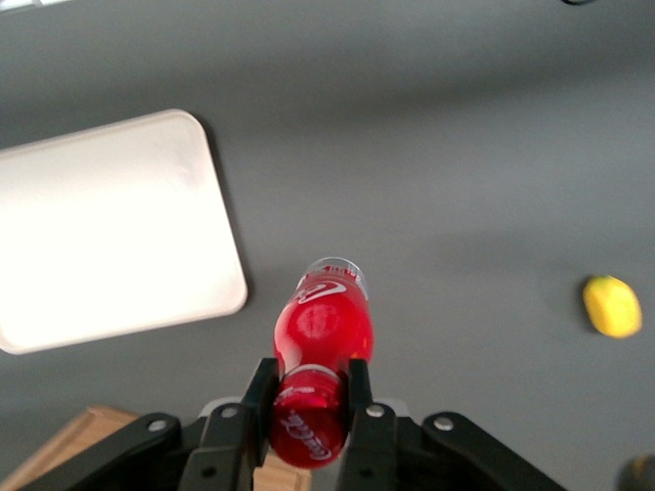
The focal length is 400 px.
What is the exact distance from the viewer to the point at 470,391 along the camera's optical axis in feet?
1.81

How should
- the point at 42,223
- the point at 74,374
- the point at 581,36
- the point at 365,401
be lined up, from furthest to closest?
the point at 74,374 → the point at 42,223 → the point at 581,36 → the point at 365,401

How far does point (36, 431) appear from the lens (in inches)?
23.33

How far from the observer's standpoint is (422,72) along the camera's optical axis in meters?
0.46

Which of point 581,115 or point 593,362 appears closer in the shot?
point 581,115

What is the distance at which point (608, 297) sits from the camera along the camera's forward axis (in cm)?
47.4

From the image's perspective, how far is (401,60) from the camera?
1.517 ft

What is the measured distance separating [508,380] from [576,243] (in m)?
0.21

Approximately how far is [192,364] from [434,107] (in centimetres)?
47.2

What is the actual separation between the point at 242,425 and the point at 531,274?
0.50m

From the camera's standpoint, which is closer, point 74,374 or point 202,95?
point 202,95

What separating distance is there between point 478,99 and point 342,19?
18.6 centimetres

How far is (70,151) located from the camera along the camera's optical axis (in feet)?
1.64

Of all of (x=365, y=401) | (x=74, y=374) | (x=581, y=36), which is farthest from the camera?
(x=74, y=374)

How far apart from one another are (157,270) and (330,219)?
24.3cm

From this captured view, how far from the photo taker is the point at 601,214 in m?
0.49

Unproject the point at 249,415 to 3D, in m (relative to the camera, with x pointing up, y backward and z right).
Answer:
(-0.048, -0.110, -0.023)

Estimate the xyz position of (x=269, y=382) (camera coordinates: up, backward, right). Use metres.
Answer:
(-0.046, -0.134, -0.021)

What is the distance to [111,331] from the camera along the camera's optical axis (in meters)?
0.55

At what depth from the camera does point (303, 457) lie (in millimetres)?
128

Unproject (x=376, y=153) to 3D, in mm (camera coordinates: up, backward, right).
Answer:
(114, -486, 54)

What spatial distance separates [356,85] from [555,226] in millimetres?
306
